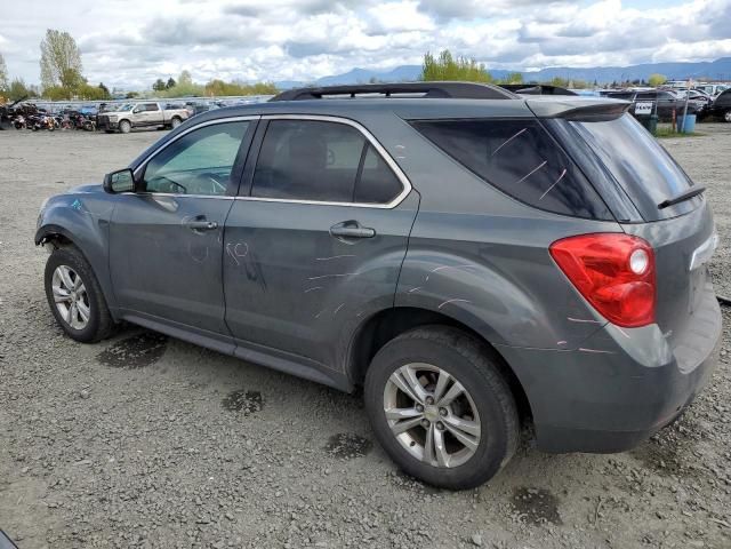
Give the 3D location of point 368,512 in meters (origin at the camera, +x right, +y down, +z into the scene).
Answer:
(0.01, 1.08, 2.70)

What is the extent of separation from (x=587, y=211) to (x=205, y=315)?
88.9 inches

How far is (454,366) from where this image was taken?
8.47 feet

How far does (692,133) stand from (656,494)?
2399cm

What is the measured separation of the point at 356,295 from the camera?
281cm

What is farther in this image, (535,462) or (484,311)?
(535,462)

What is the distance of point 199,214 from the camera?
3.45 m

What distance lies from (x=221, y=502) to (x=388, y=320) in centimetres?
116

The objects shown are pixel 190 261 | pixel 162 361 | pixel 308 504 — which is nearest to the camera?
pixel 308 504

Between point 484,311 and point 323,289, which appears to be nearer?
point 484,311

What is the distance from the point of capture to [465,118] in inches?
104

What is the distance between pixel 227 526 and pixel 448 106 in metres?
2.12

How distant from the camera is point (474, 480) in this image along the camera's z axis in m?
2.69

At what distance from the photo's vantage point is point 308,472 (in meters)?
2.98

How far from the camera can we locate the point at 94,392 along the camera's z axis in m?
3.78

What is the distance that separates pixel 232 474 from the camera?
2.97m

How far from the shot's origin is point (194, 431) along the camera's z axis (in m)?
3.35

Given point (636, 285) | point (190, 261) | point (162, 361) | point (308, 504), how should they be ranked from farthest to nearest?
1. point (162, 361)
2. point (190, 261)
3. point (308, 504)
4. point (636, 285)

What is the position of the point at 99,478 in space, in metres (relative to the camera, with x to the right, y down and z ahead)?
(-1.31, 1.00, 2.93)

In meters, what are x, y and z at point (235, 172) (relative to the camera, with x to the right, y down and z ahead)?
(-0.74, -0.58, 3.40)

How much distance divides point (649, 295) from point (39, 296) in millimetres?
5287

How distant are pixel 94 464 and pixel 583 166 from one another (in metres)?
2.73

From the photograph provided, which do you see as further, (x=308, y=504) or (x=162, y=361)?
(x=162, y=361)
